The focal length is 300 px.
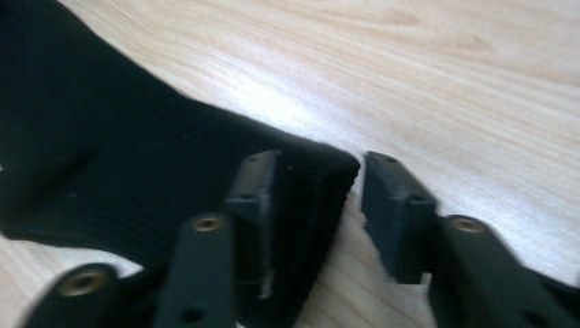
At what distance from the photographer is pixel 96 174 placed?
126 millimetres

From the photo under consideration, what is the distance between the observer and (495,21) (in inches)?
6.03

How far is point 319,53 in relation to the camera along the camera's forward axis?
6.23 inches

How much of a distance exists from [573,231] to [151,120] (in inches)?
7.16

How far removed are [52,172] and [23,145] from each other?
0.128 feet

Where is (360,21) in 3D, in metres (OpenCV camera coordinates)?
(0.039, -0.079, 0.164)

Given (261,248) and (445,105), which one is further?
(445,105)

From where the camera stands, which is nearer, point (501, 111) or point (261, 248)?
point (261, 248)

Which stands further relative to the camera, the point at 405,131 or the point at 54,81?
the point at 54,81

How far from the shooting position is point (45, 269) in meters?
0.129

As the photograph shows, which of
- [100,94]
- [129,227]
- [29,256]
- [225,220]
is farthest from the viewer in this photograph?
[100,94]

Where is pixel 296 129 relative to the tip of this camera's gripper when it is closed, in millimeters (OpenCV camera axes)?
(-6, -23, 30)

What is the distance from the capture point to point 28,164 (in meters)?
0.132

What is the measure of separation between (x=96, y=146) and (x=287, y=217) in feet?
0.333

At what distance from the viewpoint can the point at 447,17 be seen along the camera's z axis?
158mm

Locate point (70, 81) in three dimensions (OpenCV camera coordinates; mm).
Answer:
(-122, -46, 164)

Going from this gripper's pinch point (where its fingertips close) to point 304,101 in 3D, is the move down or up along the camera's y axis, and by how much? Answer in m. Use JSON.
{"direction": "up", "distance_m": 0.037}

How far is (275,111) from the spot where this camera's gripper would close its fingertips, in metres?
0.051

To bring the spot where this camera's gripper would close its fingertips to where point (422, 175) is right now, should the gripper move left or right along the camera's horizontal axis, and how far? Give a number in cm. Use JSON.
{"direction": "right", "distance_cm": 4.8}

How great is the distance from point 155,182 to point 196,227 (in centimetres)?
5.7

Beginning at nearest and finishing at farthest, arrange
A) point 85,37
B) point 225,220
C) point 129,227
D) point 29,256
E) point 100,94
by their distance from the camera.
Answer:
point 225,220
point 129,227
point 29,256
point 100,94
point 85,37

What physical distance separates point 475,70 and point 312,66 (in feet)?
0.260

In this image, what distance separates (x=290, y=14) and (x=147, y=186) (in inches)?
4.91

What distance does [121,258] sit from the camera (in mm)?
108

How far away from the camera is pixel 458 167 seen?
126 millimetres

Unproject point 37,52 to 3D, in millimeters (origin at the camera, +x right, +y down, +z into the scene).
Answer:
(-150, -66, 175)

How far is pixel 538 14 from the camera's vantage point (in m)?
0.151
